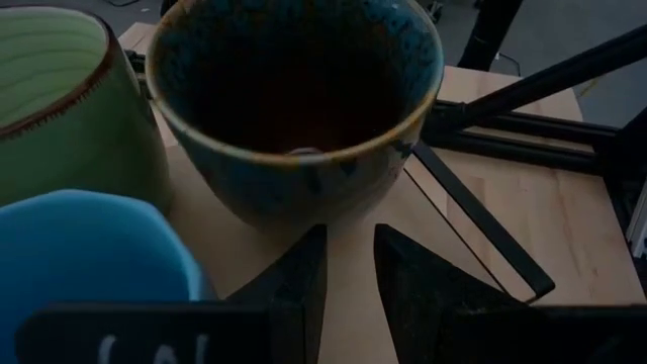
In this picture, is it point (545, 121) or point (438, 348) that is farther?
point (545, 121)

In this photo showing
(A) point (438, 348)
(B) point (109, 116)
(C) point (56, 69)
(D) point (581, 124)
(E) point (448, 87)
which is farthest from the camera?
(E) point (448, 87)

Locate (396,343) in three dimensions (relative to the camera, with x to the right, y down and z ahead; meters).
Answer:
(0.019, 0.042, 0.086)

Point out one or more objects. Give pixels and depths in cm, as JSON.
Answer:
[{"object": "blue mug", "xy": [91, 253], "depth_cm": 10.8}]

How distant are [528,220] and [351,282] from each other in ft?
0.968

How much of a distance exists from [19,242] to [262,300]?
3.45 inches

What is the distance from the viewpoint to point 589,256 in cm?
35.0

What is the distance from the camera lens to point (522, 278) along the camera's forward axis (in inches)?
6.48

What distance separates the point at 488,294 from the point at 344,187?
0.187ft

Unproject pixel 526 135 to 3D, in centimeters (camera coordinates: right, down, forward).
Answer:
(27.1, -6.6, 44.0)

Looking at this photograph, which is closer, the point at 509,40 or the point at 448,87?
the point at 448,87

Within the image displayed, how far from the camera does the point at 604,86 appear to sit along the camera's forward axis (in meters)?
1.665

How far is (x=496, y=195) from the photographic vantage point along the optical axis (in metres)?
0.394

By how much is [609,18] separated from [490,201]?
2.764 meters

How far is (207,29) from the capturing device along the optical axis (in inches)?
5.34

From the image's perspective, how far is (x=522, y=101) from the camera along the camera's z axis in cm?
34.9

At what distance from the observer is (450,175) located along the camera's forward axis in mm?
188

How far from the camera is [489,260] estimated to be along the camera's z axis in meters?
0.184
